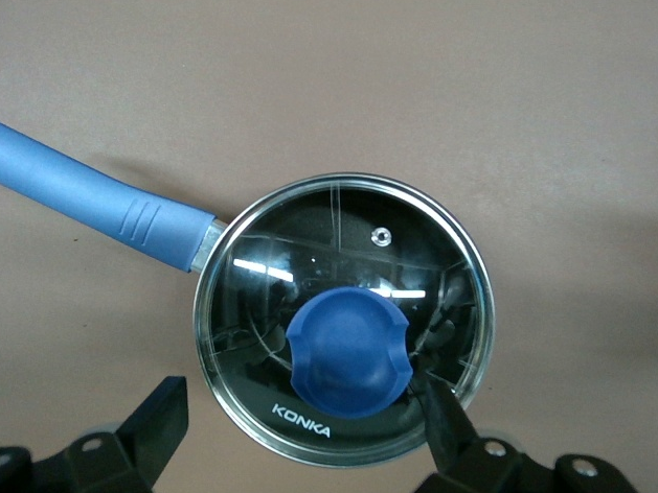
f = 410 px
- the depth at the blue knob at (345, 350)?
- 7.0 in
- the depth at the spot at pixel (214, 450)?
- 12.6 in
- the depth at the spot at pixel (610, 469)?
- 3.7 in
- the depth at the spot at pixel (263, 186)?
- 12.1 in
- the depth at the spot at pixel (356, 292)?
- 6.9 in
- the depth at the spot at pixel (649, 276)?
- 12.3 in
